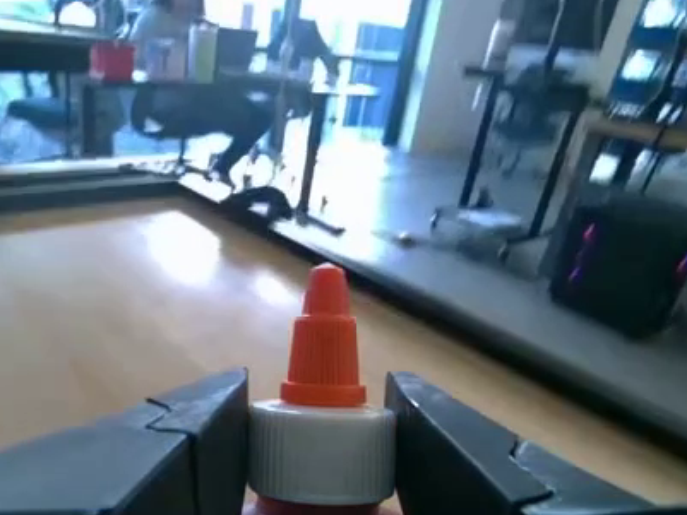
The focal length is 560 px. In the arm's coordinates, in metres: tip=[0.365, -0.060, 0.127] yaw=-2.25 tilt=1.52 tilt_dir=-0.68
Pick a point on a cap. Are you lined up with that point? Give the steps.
Cap: pixel (324, 344)
Going straight down, the gripper lands at: (325, 392)
Offset right in the picture ≈ -0.002 m
Offset up in the picture ≈ -0.005 m (measured parallel to the ground, though from here the point appears above the landing spot)
Picture right, in the arm's axes = (cos(yaw), sin(yaw)) = (cos(-2.25), sin(-2.25)) = (-0.628, -0.778)
Picture up, in the arm's axes = (-sin(yaw), cos(yaw)) = (0.778, -0.628)
Move = offset right * picture right + offset up * picture up = -0.002 * (-0.628, -0.778) + (-0.005) * (0.778, -0.628) = (-0.003, 0.005) m
Goal = tip + move = (0.365, -0.060) + (-0.003, 0.005) = (0.362, -0.055) m
Distance to move = sqrt((-0.003)^2 + 0.005^2) = 0.006 m
Lined up (within 0.02 m)? 0.006 < 0.02, so yes
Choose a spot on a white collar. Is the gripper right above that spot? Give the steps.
White collar: pixel (316, 450)
Going straight down, the gripper lands at: (325, 392)
Offset right in the picture ≈ -0.004 m
Offset up in the picture ≈ -0.022 m
Picture right, in the arm's axes = (cos(yaw), sin(yaw)) = (cos(-2.25), sin(-2.25)) = (-0.628, -0.778)
Picture up, in the arm's axes = (-sin(yaw), cos(yaw)) = (0.778, -0.628)
Move = offset right * picture right + offset up * picture up = -0.004 * (-0.628, -0.778) + (-0.022) * (0.778, -0.628) = (-0.015, 0.017) m
Goal = tip + move = (0.365, -0.060) + (-0.015, 0.017) = (0.350, -0.043) m
Distance to move = sqrt((-0.015)^2 + 0.017^2) = 0.023 m
Lined up (within 0.02 m)? 0.023 >= 0.02, so no
